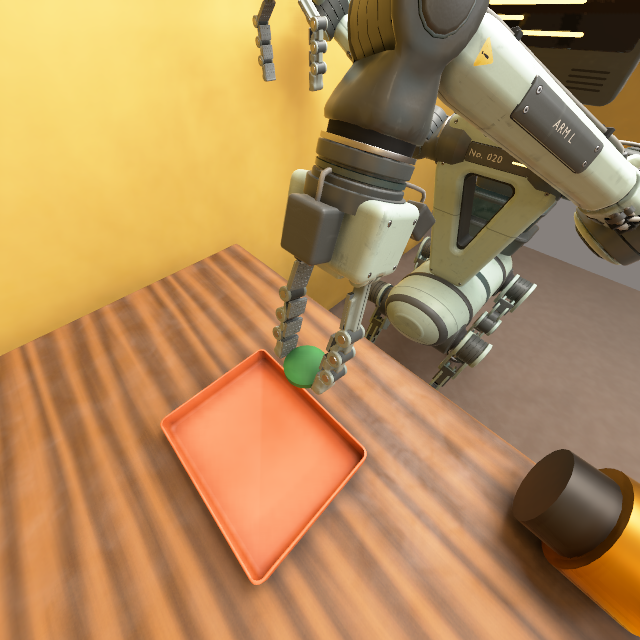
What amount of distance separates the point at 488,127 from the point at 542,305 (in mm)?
1903

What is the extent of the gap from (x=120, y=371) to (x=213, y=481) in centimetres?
24.8

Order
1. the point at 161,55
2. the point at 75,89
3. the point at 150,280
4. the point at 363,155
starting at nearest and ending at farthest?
the point at 363,155, the point at 75,89, the point at 161,55, the point at 150,280

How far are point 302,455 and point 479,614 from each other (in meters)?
0.227

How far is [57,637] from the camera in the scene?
0.825ft

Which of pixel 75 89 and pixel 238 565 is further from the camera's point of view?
pixel 75 89

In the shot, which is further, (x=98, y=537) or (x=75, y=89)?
(x=75, y=89)

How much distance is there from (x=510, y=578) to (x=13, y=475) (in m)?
0.593

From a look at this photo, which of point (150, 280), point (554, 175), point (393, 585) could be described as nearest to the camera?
point (554, 175)

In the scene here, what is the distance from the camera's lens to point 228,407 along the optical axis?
1.281 feet

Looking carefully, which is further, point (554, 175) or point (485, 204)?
point (485, 204)

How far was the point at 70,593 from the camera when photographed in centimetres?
27.0

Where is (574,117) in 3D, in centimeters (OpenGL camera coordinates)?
(16.2, 12.9, -17.0)

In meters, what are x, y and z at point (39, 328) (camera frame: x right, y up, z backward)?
(-0.658, -0.020, -0.626)

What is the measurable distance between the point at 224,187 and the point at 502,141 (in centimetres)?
73.7

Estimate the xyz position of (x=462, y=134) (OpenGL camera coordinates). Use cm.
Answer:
(32.5, 42.3, -60.9)

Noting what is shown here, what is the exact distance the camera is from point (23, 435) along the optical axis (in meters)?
0.370

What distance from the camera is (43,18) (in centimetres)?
41.1

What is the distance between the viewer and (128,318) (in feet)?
1.668

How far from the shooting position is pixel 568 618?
0.257 meters

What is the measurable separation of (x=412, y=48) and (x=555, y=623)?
1.544 ft

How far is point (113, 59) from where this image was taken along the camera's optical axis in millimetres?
483

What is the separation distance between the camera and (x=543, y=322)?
5.023 ft
